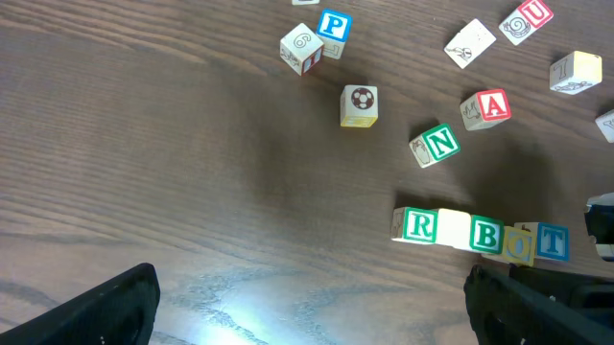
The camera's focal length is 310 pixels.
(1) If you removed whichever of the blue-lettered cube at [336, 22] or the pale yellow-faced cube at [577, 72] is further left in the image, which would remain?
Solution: the pale yellow-faced cube
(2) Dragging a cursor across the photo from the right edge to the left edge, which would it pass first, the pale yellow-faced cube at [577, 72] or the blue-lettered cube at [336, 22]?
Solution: the pale yellow-faced cube
